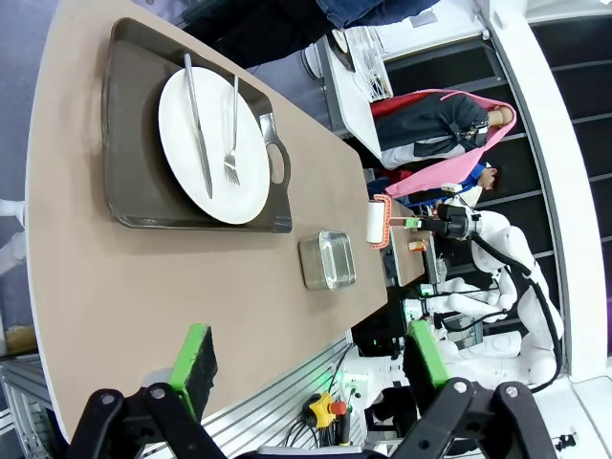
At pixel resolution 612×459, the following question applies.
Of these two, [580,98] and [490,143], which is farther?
[580,98]

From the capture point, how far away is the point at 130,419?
0.093 meters

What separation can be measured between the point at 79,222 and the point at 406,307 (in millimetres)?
2069

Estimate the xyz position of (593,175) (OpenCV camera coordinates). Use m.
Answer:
(3.833, -0.789, 3.436)

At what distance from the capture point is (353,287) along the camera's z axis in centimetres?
95.5

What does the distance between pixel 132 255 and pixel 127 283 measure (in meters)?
0.033

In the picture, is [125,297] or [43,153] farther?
[125,297]

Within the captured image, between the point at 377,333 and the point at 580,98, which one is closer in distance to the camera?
the point at 377,333

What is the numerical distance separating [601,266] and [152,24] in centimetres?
514.9

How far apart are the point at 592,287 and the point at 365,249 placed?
170.44 inches

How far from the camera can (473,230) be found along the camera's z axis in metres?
0.849

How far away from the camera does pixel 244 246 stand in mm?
553

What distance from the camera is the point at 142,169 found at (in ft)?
1.270

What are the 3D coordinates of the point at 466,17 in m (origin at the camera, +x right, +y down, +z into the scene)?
(2.434, -3.282, 4.135)

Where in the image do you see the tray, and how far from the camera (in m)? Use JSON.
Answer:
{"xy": [135, 125], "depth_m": 0.383}

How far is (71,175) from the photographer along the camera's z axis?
298 millimetres

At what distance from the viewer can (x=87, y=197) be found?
0.314 metres

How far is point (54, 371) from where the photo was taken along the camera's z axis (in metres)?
0.239
